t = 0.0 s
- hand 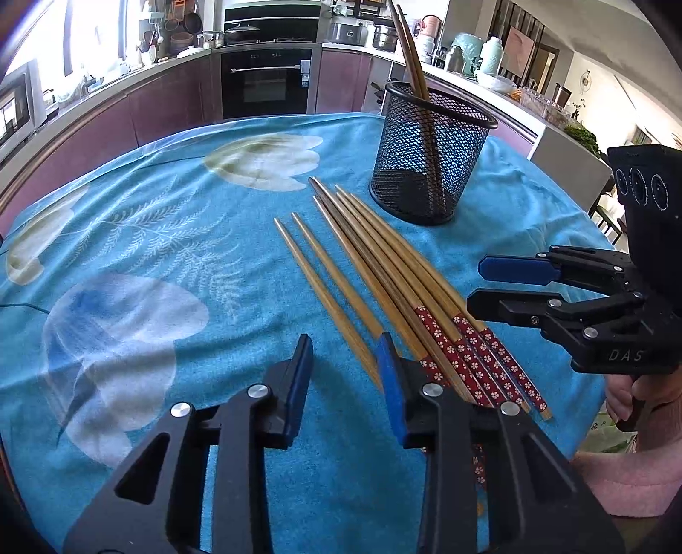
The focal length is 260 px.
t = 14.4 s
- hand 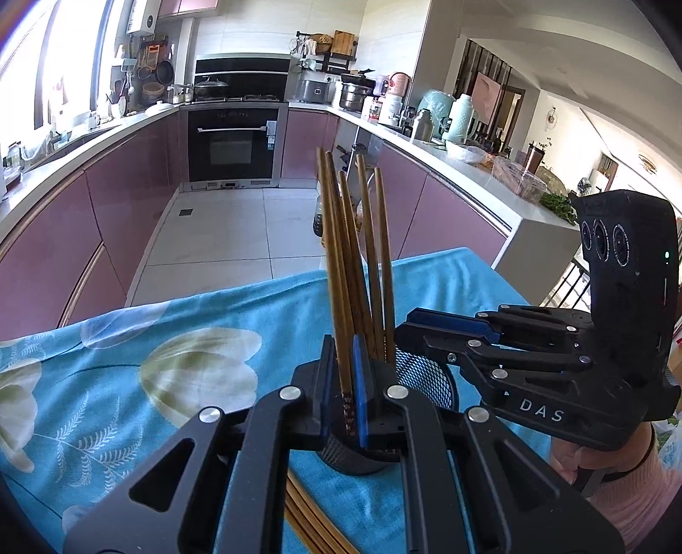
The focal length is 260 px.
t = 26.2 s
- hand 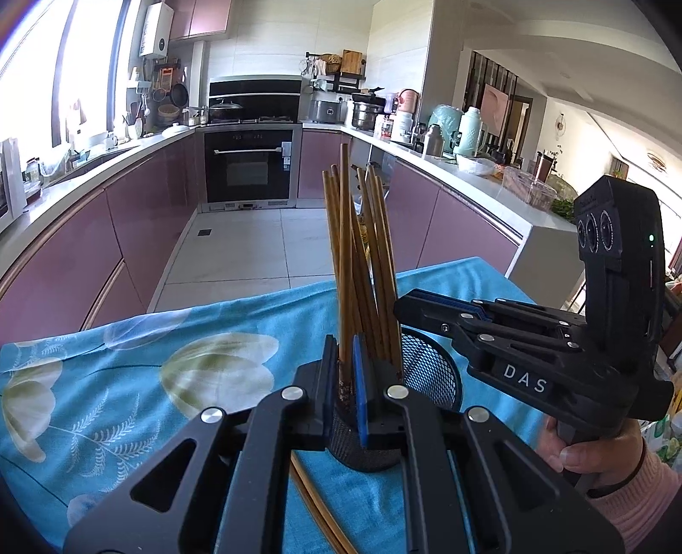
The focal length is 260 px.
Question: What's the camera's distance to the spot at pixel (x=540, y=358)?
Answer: I'd say 8.1 centimetres.

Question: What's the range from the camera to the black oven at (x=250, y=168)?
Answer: Its depth is about 203.1 centimetres.

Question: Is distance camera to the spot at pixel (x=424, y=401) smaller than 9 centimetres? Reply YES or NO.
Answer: YES

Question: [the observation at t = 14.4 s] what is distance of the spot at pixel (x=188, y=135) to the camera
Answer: Roughly 163.9 centimetres.

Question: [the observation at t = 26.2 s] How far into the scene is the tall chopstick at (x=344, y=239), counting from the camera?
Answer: Estimated at 15.9 centimetres.

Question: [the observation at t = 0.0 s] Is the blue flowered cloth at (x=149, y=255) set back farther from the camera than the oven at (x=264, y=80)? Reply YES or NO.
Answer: NO

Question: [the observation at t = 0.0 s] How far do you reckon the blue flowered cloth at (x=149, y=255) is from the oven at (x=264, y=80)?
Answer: They're about 230.0 centimetres apart.

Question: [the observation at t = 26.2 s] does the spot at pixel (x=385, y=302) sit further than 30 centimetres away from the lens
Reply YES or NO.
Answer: NO

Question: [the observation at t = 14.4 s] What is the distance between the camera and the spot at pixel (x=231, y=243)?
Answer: Looks like 155.9 centimetres.

